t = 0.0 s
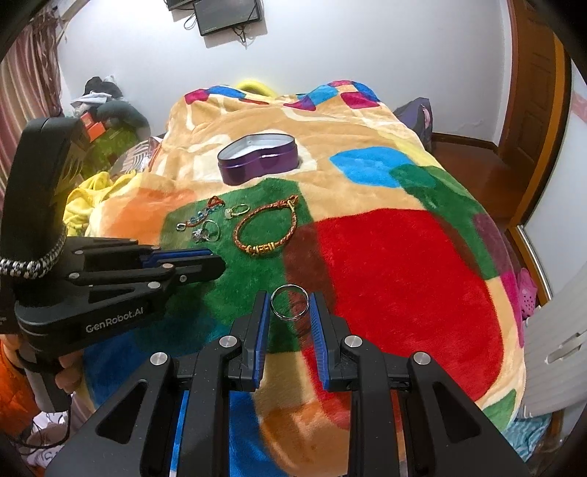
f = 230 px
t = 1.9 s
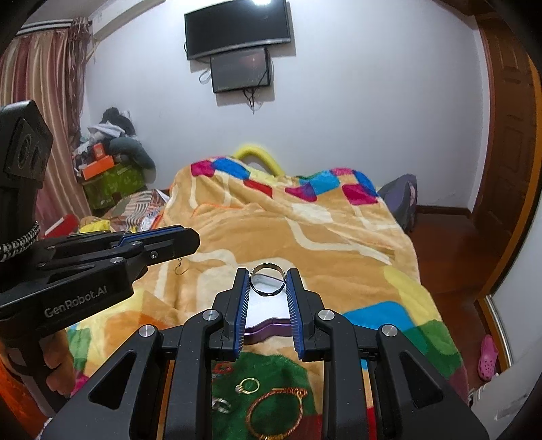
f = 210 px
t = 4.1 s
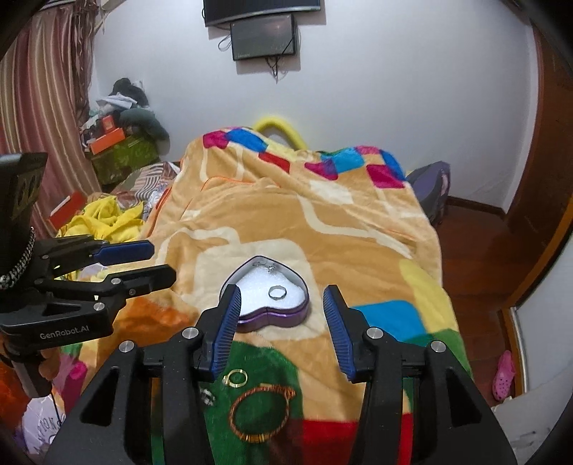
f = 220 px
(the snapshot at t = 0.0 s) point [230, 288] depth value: 6 inches.
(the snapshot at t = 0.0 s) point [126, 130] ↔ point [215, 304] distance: 78 inches.
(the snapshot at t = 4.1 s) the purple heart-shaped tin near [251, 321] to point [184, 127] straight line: 68 inches.
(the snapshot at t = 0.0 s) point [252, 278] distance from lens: 6 inches.
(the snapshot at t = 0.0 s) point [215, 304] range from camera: 6 inches.
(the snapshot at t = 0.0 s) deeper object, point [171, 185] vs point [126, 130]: Point [126, 130].
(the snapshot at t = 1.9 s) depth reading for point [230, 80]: 45 inches.
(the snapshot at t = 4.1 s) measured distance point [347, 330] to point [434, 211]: 55 inches.
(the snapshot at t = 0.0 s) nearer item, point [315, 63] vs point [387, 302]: Point [387, 302].
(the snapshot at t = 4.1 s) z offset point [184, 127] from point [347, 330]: 55 inches.
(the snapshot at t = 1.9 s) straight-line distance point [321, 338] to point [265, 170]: 59 inches.
